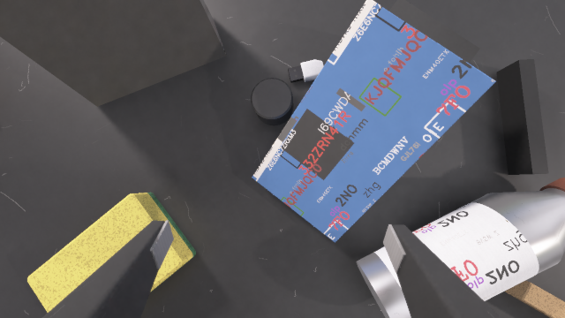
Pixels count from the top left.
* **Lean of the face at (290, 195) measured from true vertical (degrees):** 62°
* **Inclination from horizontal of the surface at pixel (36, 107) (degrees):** 0°
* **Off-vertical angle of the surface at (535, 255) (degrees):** 78°
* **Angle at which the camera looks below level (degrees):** 84°
